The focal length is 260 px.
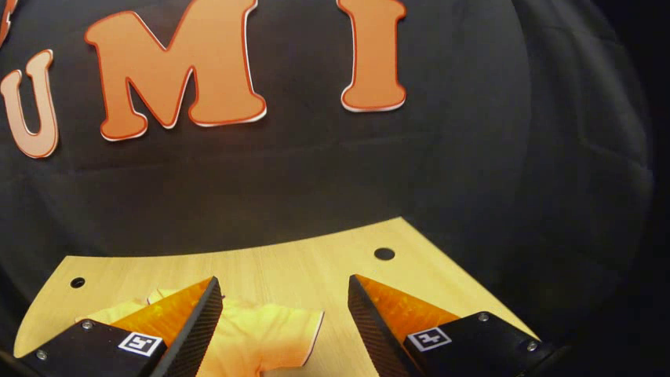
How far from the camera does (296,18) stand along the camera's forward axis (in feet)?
1.180

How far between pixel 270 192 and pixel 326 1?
48.0 centimetres

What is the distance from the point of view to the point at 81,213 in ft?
1.311

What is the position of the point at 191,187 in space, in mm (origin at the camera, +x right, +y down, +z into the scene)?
(-307, 1, 479)

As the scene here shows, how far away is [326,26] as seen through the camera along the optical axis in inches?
15.15

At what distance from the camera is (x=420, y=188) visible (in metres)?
0.689

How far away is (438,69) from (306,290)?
636mm

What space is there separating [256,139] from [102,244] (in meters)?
0.580

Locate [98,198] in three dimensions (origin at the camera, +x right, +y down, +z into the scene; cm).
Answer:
(-55.9, 4.3, 40.5)

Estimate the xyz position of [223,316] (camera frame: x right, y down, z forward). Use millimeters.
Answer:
(-195, 290, 394)

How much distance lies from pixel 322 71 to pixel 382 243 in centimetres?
47.3

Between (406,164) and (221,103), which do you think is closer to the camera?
(221,103)

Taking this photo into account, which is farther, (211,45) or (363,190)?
(363,190)

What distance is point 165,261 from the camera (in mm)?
530

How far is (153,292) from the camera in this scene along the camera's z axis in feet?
1.346

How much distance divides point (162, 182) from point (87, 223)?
310 millimetres

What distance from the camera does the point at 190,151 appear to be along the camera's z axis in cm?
43.6

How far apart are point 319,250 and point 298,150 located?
0.944ft

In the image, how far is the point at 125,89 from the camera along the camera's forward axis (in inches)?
12.43

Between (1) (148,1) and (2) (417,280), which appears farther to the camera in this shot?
(2) (417,280)

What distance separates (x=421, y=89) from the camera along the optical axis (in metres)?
0.521
